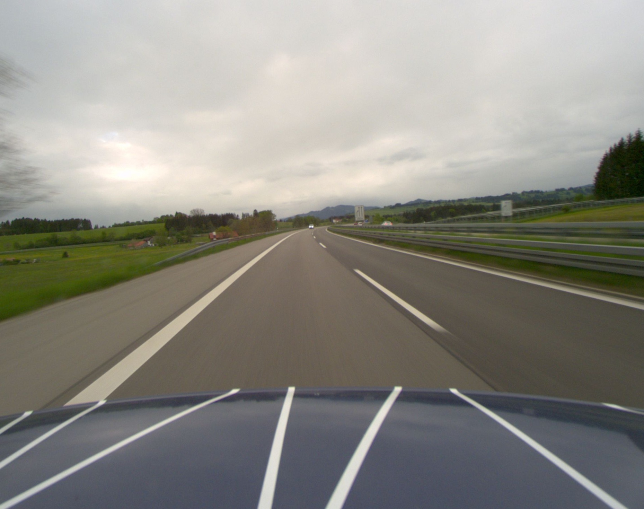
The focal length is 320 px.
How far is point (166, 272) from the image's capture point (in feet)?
36.0

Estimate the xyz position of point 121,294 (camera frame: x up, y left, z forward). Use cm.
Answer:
(-104, 526, 785)

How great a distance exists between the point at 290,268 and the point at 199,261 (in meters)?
6.51

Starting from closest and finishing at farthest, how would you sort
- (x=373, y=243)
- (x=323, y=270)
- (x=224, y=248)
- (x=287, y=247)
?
(x=323, y=270) < (x=224, y=248) < (x=287, y=247) < (x=373, y=243)

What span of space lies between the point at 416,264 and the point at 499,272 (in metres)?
2.93

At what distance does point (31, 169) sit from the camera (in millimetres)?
10887

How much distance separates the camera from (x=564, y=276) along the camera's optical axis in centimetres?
826

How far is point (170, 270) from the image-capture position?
1243cm

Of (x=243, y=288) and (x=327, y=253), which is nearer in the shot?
(x=243, y=288)

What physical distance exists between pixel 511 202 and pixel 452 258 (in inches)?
1428

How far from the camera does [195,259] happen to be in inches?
625

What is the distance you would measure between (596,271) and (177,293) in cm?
975

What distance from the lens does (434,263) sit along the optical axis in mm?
13114

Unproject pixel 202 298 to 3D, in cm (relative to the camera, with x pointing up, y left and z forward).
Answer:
(-105, 289, 737)

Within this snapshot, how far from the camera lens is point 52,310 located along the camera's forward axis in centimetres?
630

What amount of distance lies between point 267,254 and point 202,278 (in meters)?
8.35

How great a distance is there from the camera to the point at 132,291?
27.0ft

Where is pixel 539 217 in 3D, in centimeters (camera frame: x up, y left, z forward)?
(864, -4897, 7674)

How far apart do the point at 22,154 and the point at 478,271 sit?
15942mm

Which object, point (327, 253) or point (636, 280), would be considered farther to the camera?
point (327, 253)

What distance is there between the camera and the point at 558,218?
67314 mm

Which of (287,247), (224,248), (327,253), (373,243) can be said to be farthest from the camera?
(373,243)

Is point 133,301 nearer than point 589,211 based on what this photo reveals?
Yes
